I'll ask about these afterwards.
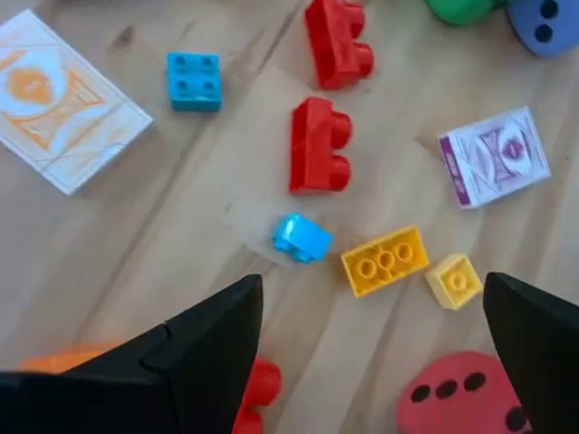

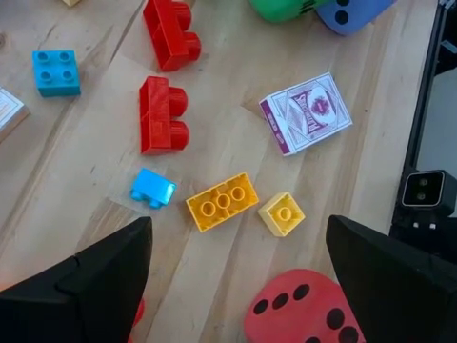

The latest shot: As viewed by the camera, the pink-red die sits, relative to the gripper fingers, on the right.
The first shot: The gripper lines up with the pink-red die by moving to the right.
